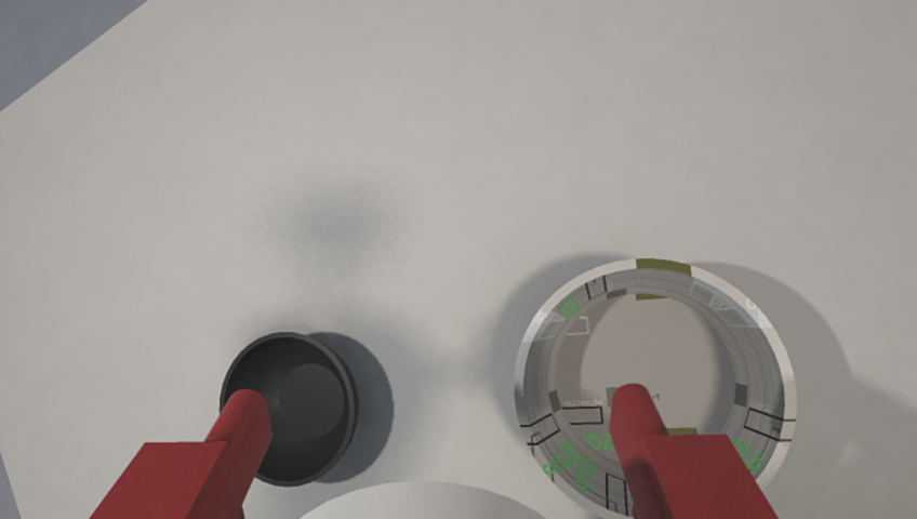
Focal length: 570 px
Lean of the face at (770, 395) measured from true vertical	12°
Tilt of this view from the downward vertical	16°
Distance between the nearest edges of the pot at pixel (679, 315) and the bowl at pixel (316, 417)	9 cm
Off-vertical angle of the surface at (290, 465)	27°
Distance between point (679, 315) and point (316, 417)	21 cm
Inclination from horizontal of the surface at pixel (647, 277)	78°
